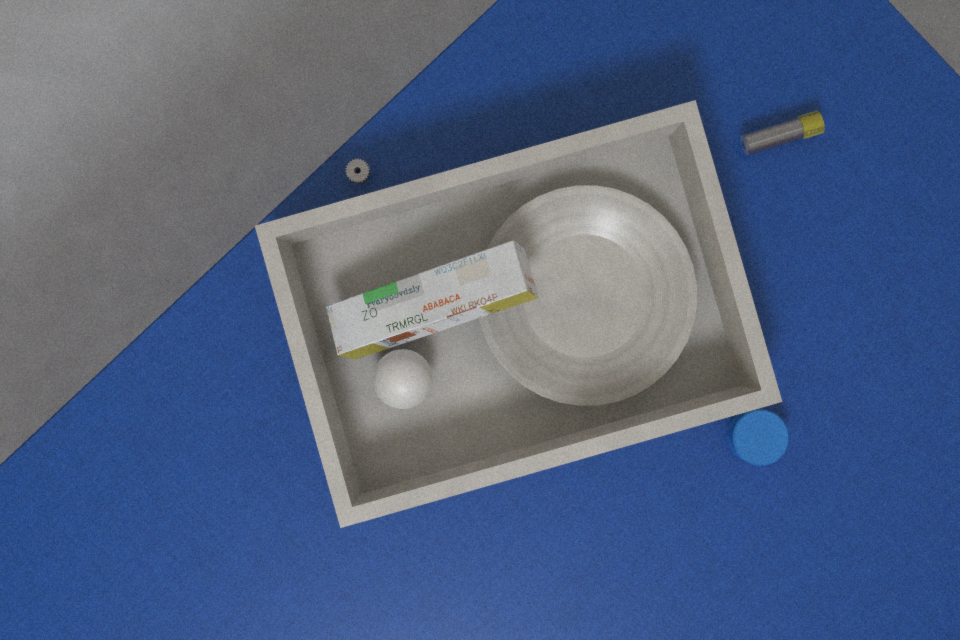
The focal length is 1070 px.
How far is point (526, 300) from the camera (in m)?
0.902
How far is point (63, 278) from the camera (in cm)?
162.9
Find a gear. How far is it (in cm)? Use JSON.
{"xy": [361, 175], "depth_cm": 94.9}
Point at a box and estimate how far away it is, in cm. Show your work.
Location: (432, 301)
Opposite edges: (332, 334), (529, 267)
Size in pixels = √((529 - 332)² + (334 - 267)²) = 208 px
Actual size ≈ 17.8 cm
Distance from the camera = focal length × actual size / size in pixels = 1070 × 17.8 / 208 = 91.6 cm
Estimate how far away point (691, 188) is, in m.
0.929
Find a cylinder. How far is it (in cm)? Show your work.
Location: (758, 436)
Opposite edges: (730, 445), (787, 429)
Size in pixels = √((787 - 730)² + (445 - 429)²) = 59 px
Actual size ≈ 5.2 cm
Distance from the camera = focal length × actual size / size in pixels = 1070 × 5.2 / 59 = 94.3 cm
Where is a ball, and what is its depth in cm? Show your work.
Location: (402, 379)
Opposite edges: (373, 379), (432, 379)
Size in pixels = 432 - 373 = 59 px
Actual size ≈ 5.0 cm
Distance from the camera = focal length × actual size / size in pixels = 1070 × 5.0 / 59 = 90.7 cm
